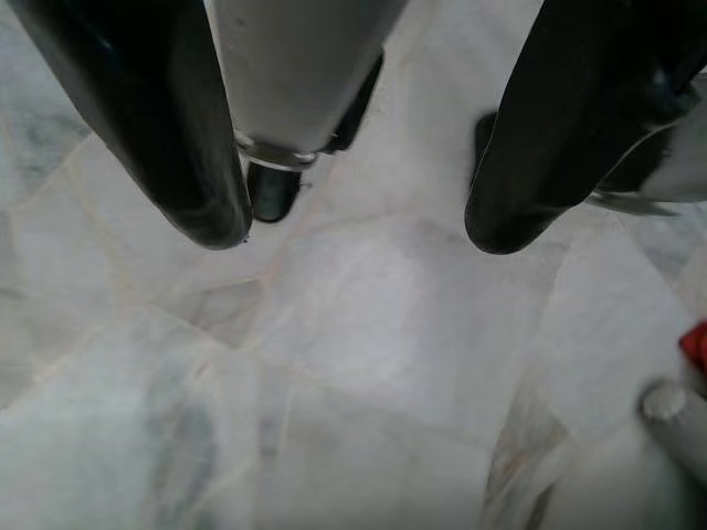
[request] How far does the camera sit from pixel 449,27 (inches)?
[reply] 25.9 inches
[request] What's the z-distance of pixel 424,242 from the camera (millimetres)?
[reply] 665 millimetres
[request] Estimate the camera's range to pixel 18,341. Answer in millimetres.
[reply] 545 millimetres
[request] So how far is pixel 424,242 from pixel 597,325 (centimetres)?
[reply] 33.4 centimetres
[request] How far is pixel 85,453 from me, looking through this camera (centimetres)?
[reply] 56.1 centimetres
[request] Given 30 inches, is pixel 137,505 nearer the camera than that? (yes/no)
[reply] yes
